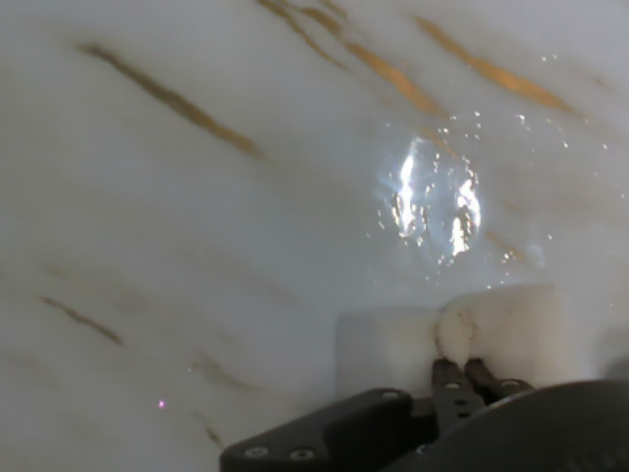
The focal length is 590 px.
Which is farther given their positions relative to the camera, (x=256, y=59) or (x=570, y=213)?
(x=256, y=59)

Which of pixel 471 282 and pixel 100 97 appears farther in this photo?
pixel 100 97

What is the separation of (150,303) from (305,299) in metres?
0.062

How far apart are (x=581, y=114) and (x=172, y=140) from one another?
0.165 m

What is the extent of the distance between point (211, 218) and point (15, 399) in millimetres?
105

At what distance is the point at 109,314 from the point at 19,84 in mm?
104

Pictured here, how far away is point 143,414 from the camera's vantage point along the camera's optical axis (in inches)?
9.36

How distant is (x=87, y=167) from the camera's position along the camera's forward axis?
0.824 ft

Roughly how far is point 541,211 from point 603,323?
4.8 cm

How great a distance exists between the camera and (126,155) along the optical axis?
0.250 metres

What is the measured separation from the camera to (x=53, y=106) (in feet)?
0.838

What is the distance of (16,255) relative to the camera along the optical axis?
0.251m

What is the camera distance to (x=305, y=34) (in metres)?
0.245

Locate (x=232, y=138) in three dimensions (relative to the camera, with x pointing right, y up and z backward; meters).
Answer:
(-0.033, 0.040, -0.245)

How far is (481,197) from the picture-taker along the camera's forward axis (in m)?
0.230

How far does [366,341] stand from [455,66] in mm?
116

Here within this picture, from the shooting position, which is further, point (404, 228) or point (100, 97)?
point (100, 97)

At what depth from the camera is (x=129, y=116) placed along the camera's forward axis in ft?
0.824

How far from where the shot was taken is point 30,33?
0.260 m

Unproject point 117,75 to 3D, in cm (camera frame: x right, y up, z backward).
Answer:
(-8.1, 6.6, -25.4)

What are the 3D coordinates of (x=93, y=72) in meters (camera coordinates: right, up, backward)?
(-0.091, 0.068, -0.255)
